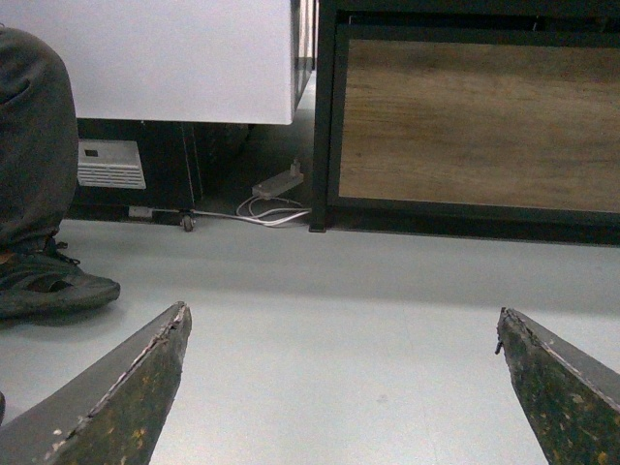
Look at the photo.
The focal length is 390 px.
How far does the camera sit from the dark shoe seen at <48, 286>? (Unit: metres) 0.806 m
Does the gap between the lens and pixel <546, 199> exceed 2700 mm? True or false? false
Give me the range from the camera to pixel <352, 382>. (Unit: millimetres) 718 mm
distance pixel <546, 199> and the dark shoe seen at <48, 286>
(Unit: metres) 1.270 m
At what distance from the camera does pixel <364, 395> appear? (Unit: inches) 27.3 in
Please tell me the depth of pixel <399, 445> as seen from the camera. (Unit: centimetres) 61.8 cm
